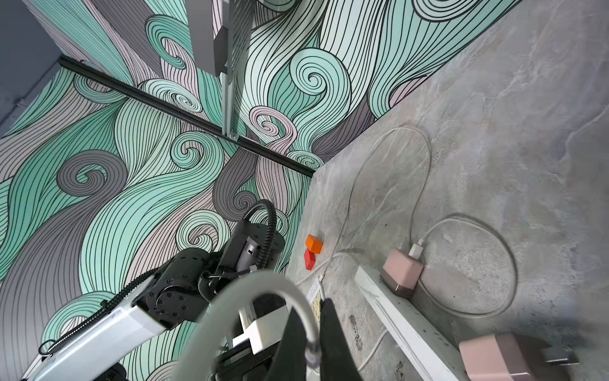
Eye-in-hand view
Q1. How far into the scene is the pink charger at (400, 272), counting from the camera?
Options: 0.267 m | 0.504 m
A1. 0.267 m

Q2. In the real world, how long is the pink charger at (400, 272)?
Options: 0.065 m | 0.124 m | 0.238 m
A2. 0.065 m

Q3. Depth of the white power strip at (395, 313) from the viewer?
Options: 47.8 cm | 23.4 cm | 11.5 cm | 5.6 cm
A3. 23.4 cm

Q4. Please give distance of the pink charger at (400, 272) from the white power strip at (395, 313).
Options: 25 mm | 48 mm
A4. 48 mm

